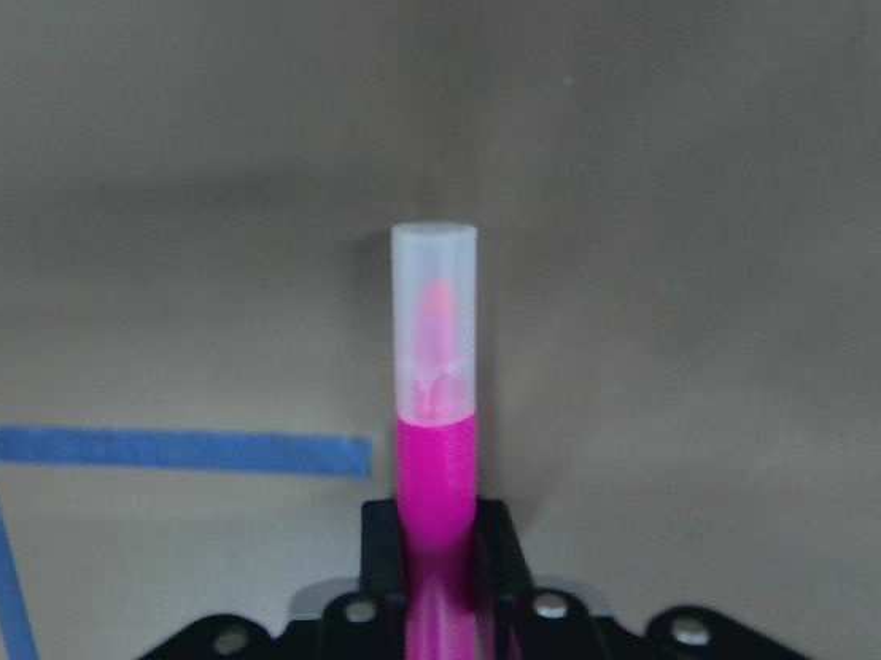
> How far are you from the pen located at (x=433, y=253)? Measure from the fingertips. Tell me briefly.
I'd put it at 7.1 centimetres.
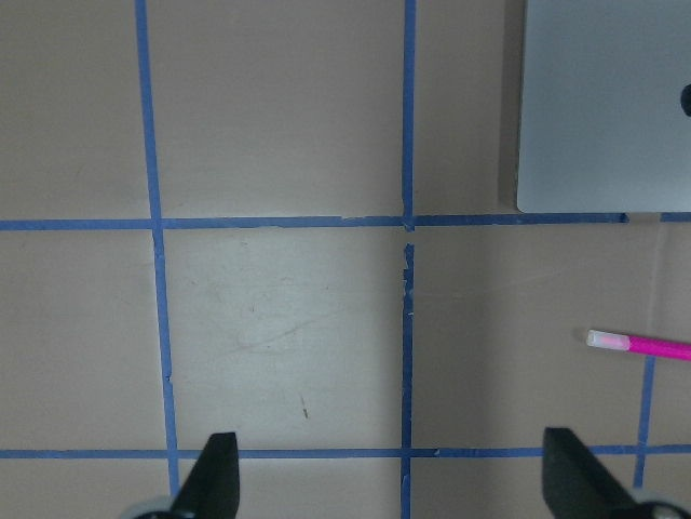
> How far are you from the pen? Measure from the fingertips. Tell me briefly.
I'd put it at 40.0 centimetres.
